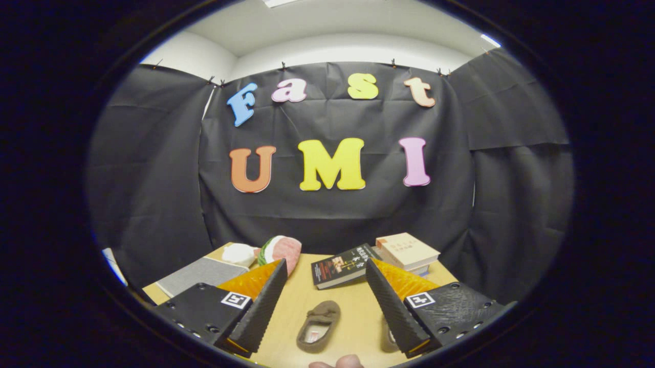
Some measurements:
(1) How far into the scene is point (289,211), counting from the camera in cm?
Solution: 88.5 centimetres
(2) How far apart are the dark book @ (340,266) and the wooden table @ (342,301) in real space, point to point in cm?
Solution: 17.0 centimetres
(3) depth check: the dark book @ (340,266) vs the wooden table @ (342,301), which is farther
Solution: the dark book
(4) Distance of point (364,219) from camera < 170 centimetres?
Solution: yes
